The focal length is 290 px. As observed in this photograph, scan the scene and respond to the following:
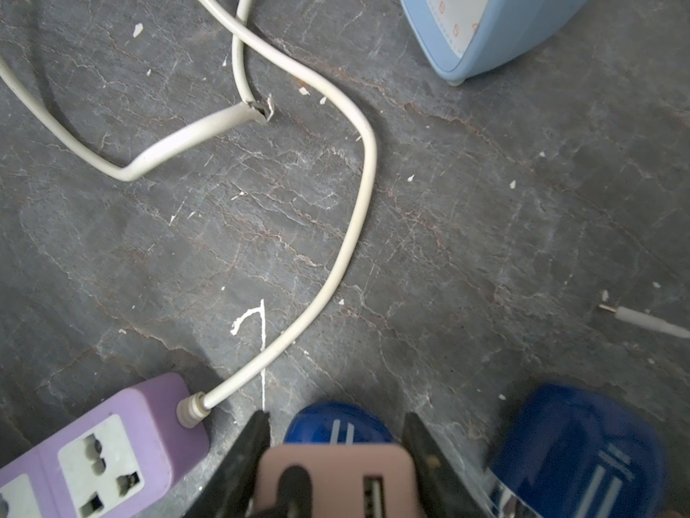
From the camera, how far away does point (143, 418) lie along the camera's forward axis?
0.430ft

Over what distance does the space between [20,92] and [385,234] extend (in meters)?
0.247

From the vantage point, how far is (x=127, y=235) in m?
0.177

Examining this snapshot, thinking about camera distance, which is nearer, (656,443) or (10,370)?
(656,443)

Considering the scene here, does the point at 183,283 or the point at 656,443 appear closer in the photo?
the point at 656,443

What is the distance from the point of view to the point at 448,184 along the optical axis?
0.555ft

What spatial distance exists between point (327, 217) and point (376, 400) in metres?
0.098

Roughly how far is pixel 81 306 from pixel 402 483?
0.201m

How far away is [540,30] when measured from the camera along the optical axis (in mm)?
140

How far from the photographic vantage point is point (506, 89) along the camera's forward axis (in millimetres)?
175

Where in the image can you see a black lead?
[295, 487]

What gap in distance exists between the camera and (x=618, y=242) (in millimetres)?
159

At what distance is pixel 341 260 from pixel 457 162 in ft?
0.284

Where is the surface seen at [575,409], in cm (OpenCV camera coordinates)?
(9.9, 6.0, 12.5)

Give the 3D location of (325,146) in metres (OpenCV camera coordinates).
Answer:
(-0.012, -0.064, 0.177)

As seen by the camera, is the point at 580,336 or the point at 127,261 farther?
the point at 127,261

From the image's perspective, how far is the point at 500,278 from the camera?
0.160 meters

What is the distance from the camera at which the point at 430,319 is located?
0.159 metres
